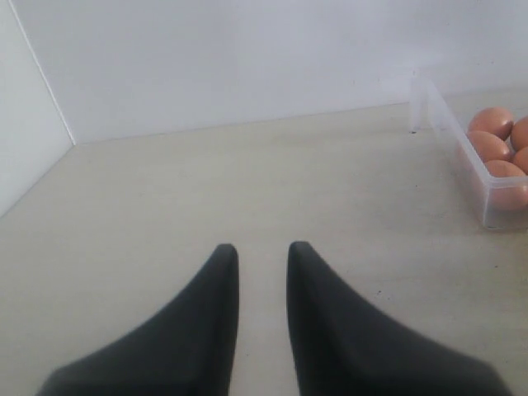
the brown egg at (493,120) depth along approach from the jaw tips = 14 inches
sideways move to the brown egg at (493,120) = right by 10 inches
